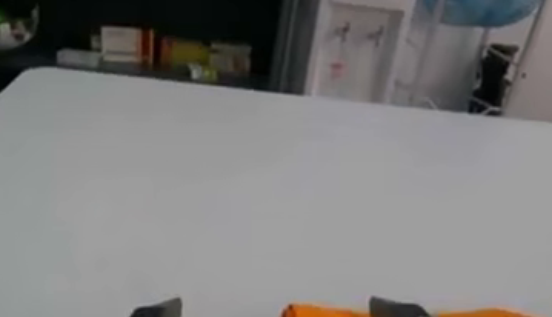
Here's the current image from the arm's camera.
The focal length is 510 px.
In the comparison between the surface at column 491, row 297 and the surface at column 51, row 296, the closer to the camera is the surface at column 51, row 296.
Of the surface at column 325, row 3 and the surface at column 48, row 220, the one farther from the camera is the surface at column 325, row 3.
From the lens, the surface at column 377, row 273 is about 35 cm away.
Taking the surface at column 229, row 222 as the reference, the surface at column 236, row 50 is farther away by 142 cm.
The surface at column 491, row 297 lies at a distance from the surface at column 236, row 50 of about 156 cm.
